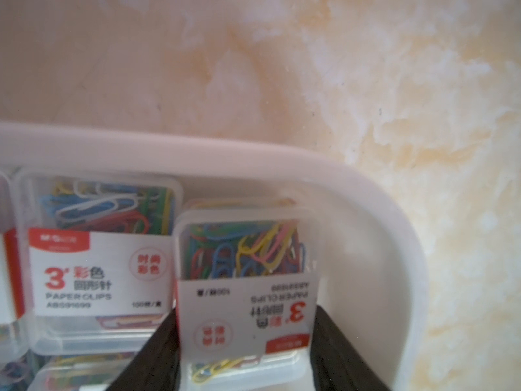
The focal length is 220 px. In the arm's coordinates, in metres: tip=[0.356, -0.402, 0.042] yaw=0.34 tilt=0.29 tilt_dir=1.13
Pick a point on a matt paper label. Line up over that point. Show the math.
Matt paper label: pixel (245, 305)
Spot straight below the gripper: (246, 317)
Gap right in the picture ~ -0.003 m
Gap up in the picture ~ 0.020 m
Picture right, in the arm's axes = (cos(yaw), sin(yaw)) = (cos(0.34), sin(0.34)) = (0.943, 0.333)
Picture up, in the arm's axes = (-sin(yaw), cos(yaw)) = (-0.333, 0.943)
Move = gap right * picture right + gap up * picture up = -0.003 * (0.943, 0.333) + 0.020 * (-0.333, 0.943) = (-0.009, 0.018) m
Target = tip + move = (0.356, -0.402) + (-0.009, 0.018) = (0.347, -0.384) m
Distance to move = sqrt((-0.009)**2 + 0.018**2) = 0.02012 m
Lined up already (within 0.02 m)? 0.02012 >= 0.02, so no
